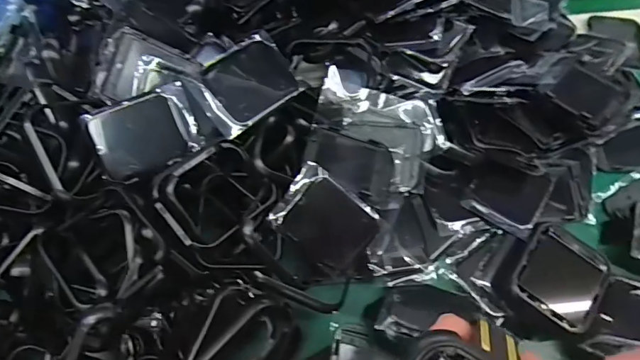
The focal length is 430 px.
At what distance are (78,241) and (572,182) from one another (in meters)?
0.227

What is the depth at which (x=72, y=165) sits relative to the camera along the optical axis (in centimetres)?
18.5

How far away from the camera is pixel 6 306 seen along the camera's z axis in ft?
0.565

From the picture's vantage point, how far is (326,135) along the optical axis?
0.664 ft

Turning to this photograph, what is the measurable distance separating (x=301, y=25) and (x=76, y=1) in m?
0.113

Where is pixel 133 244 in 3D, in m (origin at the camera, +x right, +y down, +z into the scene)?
(-0.069, 0.024, 0.161)

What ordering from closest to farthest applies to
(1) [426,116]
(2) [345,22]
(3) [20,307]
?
(3) [20,307] → (1) [426,116] → (2) [345,22]

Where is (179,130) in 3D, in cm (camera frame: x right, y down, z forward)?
(-5.9, -2.1, 18.3)

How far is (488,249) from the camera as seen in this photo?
0.674 ft

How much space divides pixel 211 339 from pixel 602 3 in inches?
12.92

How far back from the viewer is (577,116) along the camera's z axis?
0.722ft

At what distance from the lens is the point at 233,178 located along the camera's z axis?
0.192 metres

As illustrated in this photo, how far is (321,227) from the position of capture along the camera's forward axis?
0.185m

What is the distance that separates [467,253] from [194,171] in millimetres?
130

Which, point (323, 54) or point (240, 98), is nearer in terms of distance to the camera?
point (240, 98)

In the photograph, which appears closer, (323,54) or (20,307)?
(20,307)

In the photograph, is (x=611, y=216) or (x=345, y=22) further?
(x=345, y=22)

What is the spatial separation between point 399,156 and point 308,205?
2.16 inches

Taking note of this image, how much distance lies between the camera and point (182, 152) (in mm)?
182

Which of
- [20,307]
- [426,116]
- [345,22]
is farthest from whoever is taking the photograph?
[345,22]

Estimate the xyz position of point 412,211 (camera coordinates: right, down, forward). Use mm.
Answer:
(45, 15, 209)

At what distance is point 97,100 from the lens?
189mm
